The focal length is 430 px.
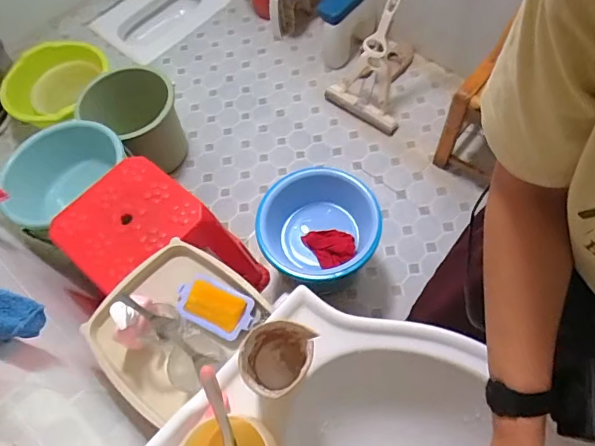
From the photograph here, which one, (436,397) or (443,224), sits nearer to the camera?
(436,397)

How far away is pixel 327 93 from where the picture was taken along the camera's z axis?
5.511ft

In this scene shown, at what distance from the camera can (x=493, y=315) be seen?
38.6cm

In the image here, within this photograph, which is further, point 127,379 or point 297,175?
point 297,175

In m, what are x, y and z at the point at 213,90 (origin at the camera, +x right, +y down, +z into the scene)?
(-0.334, -0.527, 1.737)

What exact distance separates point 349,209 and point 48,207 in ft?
3.103

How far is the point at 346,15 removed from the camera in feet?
5.243

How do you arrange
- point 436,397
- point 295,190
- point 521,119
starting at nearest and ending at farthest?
point 521,119 → point 436,397 → point 295,190

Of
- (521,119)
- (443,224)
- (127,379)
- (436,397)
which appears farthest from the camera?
(443,224)

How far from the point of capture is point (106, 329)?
2.500ft

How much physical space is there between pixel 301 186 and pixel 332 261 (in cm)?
22.4

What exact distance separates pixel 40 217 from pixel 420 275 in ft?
3.987

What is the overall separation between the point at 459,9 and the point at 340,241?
945 millimetres

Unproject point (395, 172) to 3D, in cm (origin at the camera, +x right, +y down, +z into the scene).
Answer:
(35.1, -18.3, 153.8)

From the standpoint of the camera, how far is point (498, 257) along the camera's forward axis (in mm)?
381

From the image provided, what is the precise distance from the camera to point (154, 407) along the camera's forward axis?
704 mm

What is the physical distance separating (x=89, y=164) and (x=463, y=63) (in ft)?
4.475

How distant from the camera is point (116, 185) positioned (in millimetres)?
1046

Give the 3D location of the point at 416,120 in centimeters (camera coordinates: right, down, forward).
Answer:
(45.0, -38.8, 161.3)

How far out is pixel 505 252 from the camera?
37.4cm

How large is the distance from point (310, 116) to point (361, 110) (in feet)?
0.642

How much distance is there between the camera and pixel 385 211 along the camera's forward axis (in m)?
1.457

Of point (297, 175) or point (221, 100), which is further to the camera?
point (221, 100)
